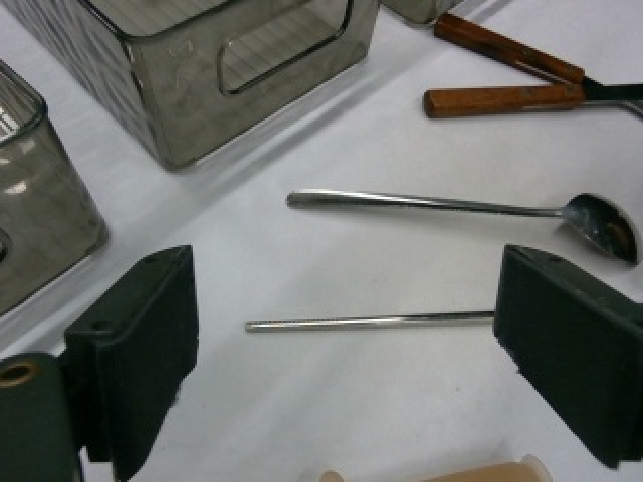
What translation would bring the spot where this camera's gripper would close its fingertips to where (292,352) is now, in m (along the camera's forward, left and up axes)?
(0.066, 0.019, -0.038)

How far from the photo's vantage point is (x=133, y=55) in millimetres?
156

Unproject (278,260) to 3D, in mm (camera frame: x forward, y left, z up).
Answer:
(200, 20, -9)

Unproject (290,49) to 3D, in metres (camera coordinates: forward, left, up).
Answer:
(0.269, 0.020, 0.119)

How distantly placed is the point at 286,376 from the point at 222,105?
0.126 meters

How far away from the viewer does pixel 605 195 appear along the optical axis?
0.240 m

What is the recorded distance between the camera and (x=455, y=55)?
0.286 m

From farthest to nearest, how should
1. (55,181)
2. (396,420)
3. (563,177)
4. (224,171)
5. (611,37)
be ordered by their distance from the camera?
(611,37) → (563,177) → (224,171) → (396,420) → (55,181)

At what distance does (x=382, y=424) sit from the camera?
0.556 ft

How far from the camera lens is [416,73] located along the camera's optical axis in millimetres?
273

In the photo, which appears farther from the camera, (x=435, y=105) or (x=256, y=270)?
(x=435, y=105)

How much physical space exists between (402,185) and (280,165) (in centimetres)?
6.5

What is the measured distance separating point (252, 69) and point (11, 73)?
0.141 m

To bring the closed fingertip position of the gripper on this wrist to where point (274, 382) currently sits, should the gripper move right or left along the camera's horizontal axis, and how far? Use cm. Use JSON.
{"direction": "left", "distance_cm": 2.6}

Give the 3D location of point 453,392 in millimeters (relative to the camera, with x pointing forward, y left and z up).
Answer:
(178, -54, -62)

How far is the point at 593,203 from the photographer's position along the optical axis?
217 mm

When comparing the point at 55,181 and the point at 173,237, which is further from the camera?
the point at 173,237

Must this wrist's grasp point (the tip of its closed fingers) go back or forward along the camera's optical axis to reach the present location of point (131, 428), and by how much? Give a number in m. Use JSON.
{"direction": "back", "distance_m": 0.048}

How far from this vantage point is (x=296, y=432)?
0.165 m

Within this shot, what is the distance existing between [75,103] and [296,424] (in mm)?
204

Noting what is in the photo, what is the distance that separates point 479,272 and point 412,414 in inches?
2.95

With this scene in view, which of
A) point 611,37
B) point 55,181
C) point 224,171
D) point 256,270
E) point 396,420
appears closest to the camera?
point 55,181

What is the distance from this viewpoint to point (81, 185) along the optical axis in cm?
16.3

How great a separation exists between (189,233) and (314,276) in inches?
2.41

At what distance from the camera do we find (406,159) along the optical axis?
0.238m

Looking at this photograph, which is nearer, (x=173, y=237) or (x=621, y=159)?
(x=173, y=237)

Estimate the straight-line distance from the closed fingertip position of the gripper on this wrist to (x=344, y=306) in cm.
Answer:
8.1
